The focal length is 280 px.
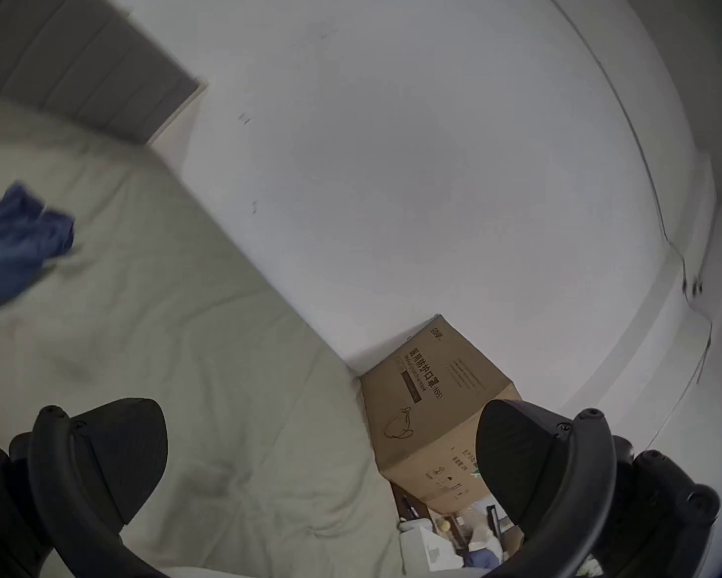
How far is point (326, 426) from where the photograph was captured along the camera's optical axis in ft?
2.376

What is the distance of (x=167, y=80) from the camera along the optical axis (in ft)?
2.168

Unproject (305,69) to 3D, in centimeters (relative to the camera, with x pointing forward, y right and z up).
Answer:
(96.3, -21.6, 96.5)

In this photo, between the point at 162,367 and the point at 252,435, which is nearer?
the point at 162,367

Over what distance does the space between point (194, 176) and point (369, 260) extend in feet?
2.847

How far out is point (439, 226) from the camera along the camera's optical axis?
4.059 ft

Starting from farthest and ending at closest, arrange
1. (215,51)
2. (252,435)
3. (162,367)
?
(215,51) > (252,435) > (162,367)

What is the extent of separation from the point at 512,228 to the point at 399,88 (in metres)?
0.873

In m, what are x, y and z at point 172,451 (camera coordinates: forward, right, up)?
(0.280, -0.243, -0.228)

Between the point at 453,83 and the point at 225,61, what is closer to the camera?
the point at 225,61

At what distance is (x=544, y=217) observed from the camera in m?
1.310

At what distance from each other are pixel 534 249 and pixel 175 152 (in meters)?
1.851

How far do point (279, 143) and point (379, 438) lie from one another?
1228 mm

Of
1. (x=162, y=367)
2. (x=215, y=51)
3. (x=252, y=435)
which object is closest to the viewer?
(x=162, y=367)

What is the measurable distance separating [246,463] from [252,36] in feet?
5.141

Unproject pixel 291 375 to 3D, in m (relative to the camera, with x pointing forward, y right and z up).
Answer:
(0.762, -0.193, -0.250)

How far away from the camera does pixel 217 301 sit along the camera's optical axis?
2.202 feet

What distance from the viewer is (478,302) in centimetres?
136.7

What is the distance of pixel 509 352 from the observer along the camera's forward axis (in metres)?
1.485

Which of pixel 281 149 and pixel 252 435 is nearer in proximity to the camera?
pixel 252 435

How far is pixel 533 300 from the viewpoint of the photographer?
1.422m

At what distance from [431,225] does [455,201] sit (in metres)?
0.170

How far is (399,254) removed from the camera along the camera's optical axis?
1.242m
